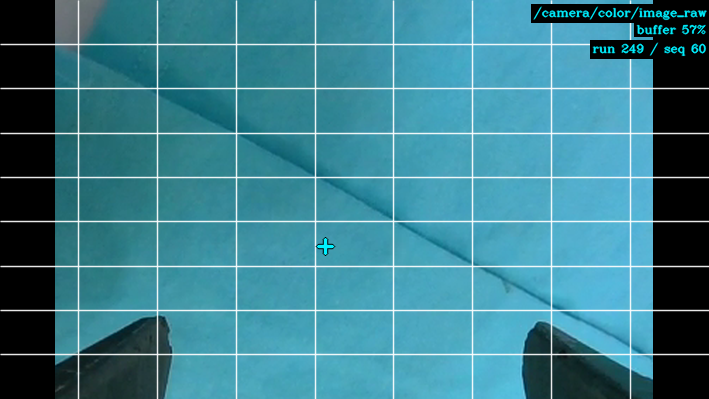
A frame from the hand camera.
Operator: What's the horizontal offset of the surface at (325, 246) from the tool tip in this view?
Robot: 0.2in left.
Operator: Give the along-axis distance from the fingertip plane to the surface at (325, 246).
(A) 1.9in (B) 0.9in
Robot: (A) 1.9in
